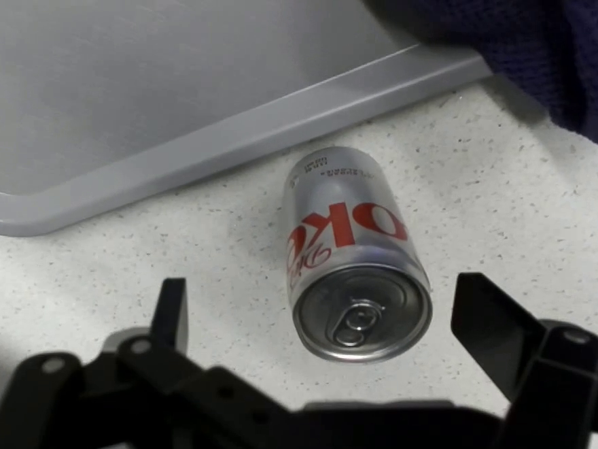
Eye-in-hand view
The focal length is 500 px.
How wide is the can where the fingers would close on it, in centimeters? A rough figure will do.
Answer:
5
Kindly provide the distance between the purple cloth @ (571,48) and the can @ (357,281). Use centimeters. A rough figure will do.
Answer:
12
Can you tell how far the purple cloth is from the camera, in centimeters? A rough figure will do.
Answer:
19
